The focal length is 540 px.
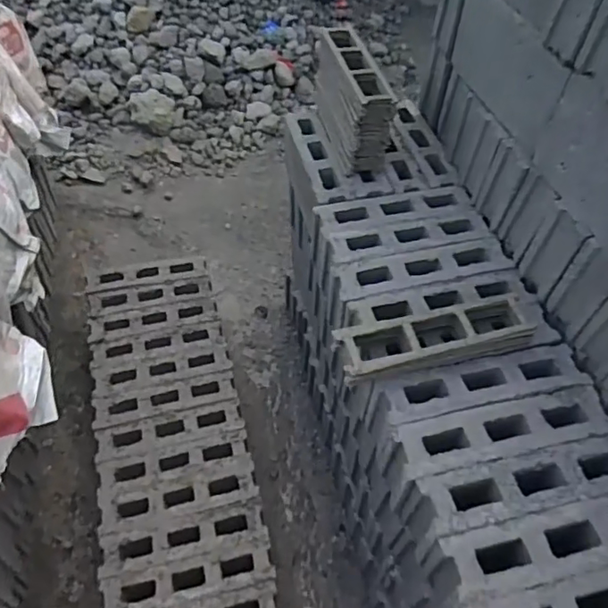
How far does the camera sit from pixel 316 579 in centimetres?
154.9

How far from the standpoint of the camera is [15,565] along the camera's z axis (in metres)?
1.203

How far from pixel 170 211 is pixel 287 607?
1777mm

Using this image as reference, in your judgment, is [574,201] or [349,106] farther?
[349,106]

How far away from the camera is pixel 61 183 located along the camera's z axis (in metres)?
2.657

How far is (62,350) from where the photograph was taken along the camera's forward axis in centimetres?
205.0

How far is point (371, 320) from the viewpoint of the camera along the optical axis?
3.547ft

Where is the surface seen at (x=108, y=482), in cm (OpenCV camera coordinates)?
(-52.1, 47.5, 144.3)

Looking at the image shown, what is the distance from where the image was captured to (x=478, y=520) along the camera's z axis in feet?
2.843

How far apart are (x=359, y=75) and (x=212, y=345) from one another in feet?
2.948

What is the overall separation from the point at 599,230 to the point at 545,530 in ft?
1.703

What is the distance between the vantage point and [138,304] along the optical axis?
1826 millimetres

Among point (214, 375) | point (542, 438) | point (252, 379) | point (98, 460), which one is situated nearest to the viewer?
point (542, 438)

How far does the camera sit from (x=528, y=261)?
1164mm

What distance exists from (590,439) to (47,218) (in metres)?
2.027

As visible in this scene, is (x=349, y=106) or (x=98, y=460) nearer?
(x=349, y=106)

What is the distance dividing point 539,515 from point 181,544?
0.879 meters

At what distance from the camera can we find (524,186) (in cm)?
114.3

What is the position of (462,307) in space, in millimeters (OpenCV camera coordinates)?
(306, 7, 1049)

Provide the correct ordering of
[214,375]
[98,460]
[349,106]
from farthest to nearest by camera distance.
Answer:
[214,375], [98,460], [349,106]

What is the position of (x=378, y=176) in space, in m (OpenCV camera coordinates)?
(0.192, -0.331, 1.404)

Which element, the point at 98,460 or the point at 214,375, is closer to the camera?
the point at 98,460

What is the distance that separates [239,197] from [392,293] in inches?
62.90
